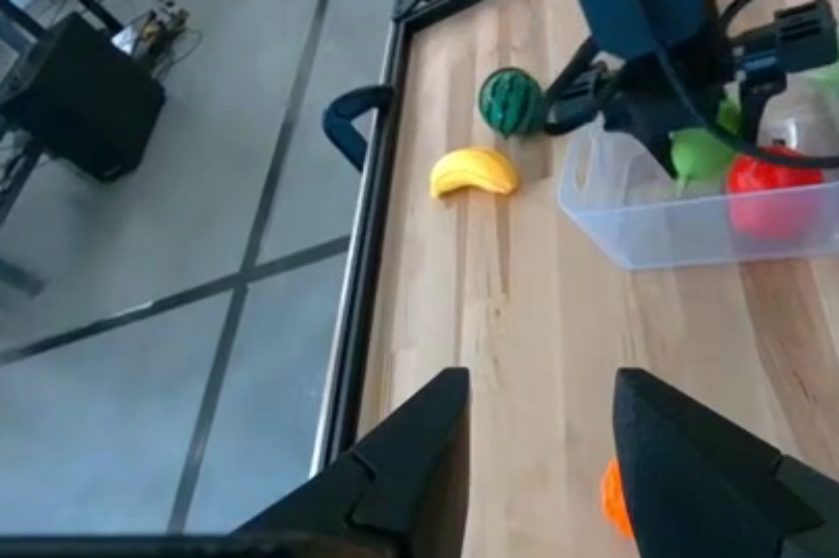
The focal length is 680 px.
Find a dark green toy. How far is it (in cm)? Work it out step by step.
Location: (513, 106)
Endpoints: (506, 69), (515, 135)
Size in the image = √((515 − 506)² + (135 − 69)²) = 67 px
Physical size ≈ 6.0 cm
Distance = focal length × physical size / size in the image = 680 × 6.0 / 67 = 60.9 cm
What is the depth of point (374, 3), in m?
2.939
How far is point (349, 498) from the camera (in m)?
0.065
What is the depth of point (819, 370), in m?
0.405
